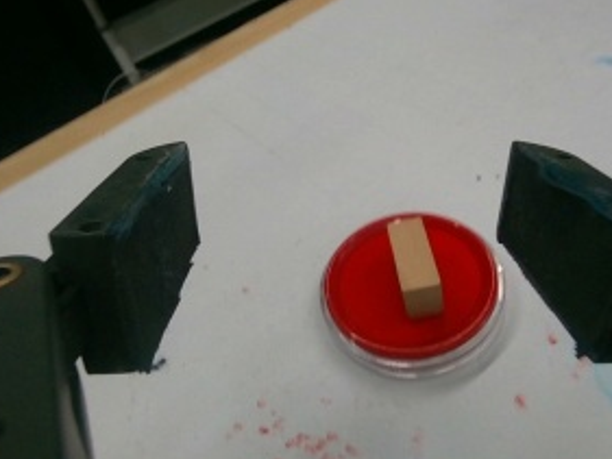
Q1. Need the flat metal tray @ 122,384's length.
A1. can't see any flat metal tray

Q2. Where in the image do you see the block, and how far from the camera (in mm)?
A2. 412,268, 183 mm

